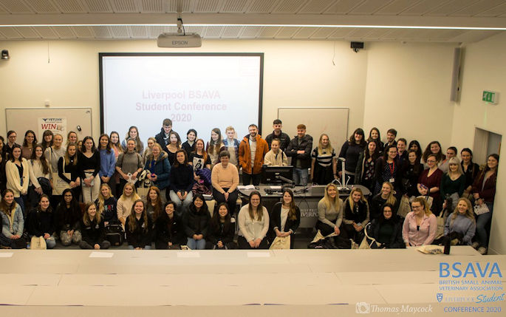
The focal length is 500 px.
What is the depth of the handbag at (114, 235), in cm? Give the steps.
Edges: (114, 224), (114, 246)
Physical span ≈ 29.7 cm
Span in the image = 246 − 224 = 22 px
Distance = focal length × physical span ÷ span in the image = 500 × 29.7 ÷ 22 = 675.0 cm
